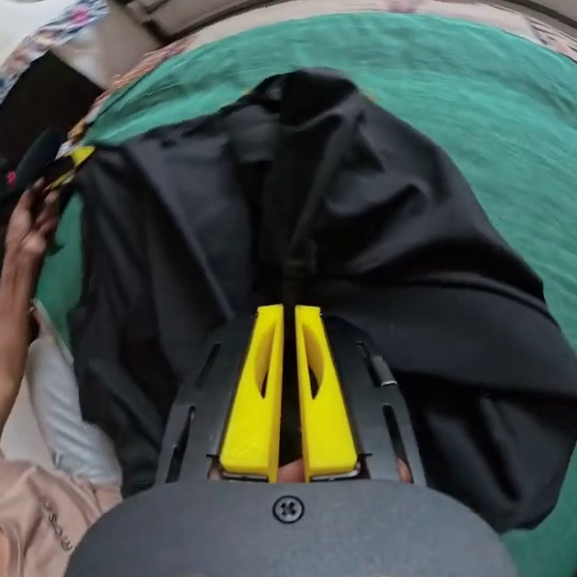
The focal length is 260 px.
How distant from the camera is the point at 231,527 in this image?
0.122 feet

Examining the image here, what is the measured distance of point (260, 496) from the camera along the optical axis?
0.043 m

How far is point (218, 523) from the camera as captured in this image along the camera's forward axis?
3.8cm

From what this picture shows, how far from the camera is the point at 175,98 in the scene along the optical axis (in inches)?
23.60

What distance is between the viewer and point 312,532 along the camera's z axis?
0.119 feet

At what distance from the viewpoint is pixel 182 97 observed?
58.4 centimetres

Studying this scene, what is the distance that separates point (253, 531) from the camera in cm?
3.6
